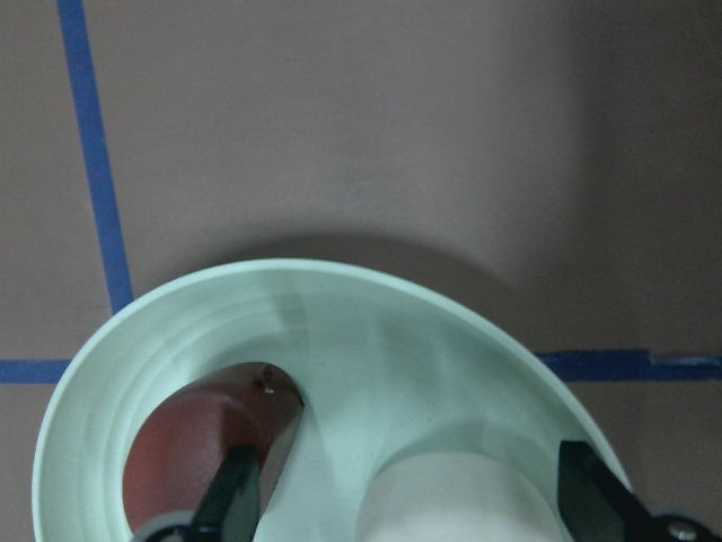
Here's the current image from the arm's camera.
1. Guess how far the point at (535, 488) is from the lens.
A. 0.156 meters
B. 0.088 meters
A
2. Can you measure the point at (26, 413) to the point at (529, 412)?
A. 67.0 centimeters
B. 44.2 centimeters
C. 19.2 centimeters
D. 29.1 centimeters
C
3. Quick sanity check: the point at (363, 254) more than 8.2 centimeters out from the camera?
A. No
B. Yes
B
